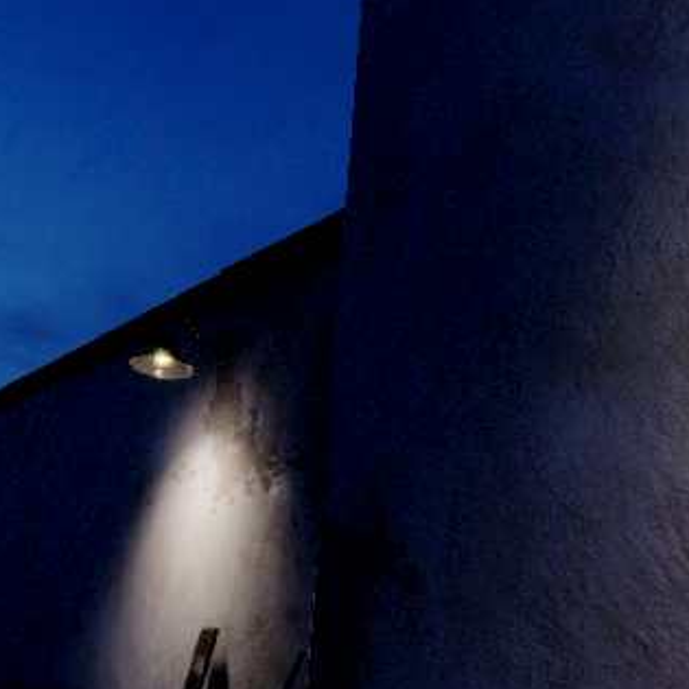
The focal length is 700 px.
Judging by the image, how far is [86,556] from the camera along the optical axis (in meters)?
5.76

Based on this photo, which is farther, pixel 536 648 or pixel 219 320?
pixel 219 320

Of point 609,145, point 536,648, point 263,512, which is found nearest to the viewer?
point 536,648

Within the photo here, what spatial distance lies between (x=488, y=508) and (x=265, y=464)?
10.7 ft

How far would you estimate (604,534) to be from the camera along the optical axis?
1.11 meters

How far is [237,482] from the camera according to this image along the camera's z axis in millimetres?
4550

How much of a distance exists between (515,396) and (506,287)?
0.22m

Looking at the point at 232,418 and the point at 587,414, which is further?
the point at 232,418

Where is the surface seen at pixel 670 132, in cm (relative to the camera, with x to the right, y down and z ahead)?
(53, -36, 124)

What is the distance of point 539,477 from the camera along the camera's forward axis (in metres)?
1.21

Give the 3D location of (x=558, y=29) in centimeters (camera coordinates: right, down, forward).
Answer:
(43, -65, 149)

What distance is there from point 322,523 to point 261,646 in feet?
8.95

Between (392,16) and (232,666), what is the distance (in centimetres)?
351

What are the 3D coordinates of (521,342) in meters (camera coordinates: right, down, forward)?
(0.30, -0.01, 1.31)

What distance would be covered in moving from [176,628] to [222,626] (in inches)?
19.8

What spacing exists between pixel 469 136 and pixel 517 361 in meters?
0.56

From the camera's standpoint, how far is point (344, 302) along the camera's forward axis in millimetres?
1713

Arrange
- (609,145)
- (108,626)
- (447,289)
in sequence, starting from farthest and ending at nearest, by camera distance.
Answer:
1. (108,626)
2. (447,289)
3. (609,145)

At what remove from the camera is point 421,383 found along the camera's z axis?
1.45 meters

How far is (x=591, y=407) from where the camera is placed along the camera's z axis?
118 centimetres

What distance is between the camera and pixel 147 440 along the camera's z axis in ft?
18.5

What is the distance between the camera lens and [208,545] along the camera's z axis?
455 centimetres
